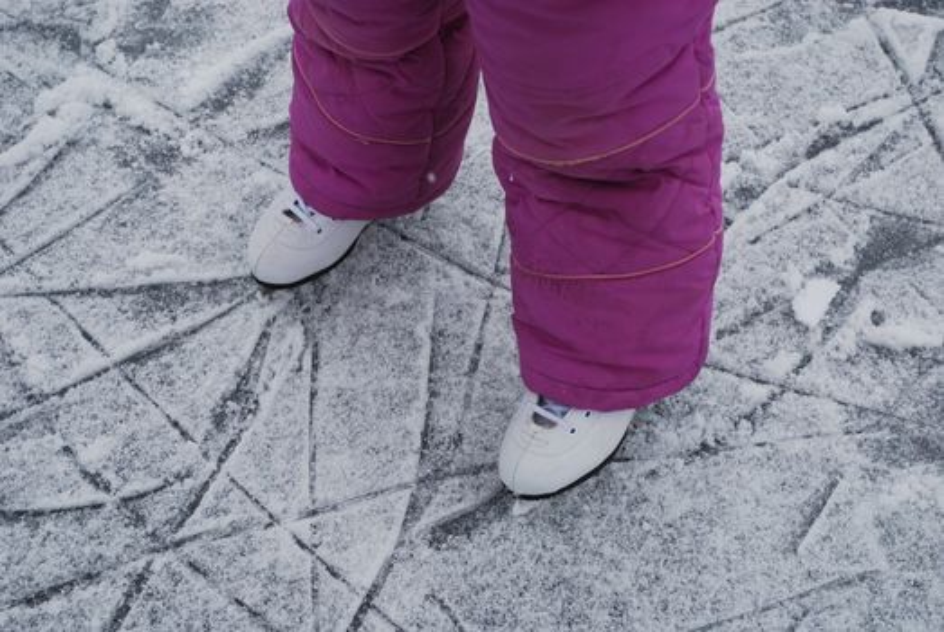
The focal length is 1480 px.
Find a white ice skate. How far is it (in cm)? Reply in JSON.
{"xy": [556, 445], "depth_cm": 108.4}
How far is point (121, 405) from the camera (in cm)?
115.8
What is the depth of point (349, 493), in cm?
111.0
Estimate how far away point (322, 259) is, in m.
1.210
